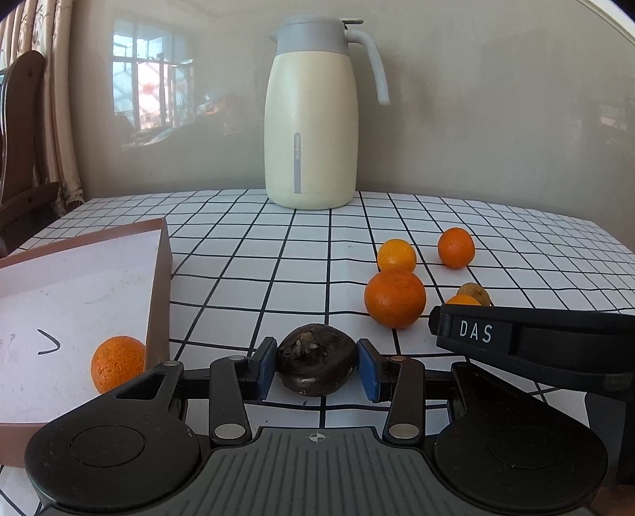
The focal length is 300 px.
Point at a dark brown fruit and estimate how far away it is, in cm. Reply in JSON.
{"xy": [316, 364], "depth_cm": 12.7}
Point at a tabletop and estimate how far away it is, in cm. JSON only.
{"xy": [302, 254], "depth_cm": 28.4}
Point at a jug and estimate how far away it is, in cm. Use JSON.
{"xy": [312, 115], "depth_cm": 32.3}
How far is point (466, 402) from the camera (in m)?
0.07
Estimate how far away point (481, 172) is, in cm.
46.0
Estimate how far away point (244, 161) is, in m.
0.48
